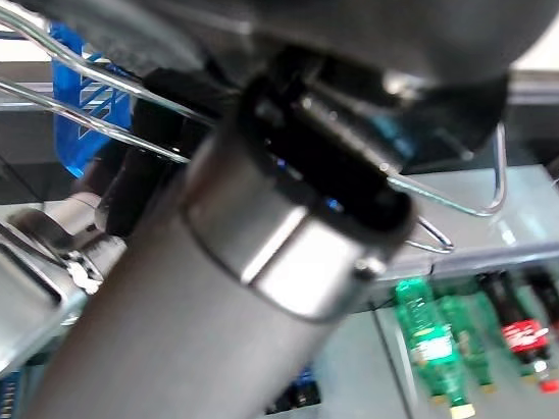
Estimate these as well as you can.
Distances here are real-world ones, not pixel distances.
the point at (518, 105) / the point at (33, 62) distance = 1170 mm
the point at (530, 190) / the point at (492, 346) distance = 599 mm
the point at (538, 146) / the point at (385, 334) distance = 823 mm
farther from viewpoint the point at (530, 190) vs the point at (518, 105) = the point at (530, 190)
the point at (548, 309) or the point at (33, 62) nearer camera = the point at (33, 62)
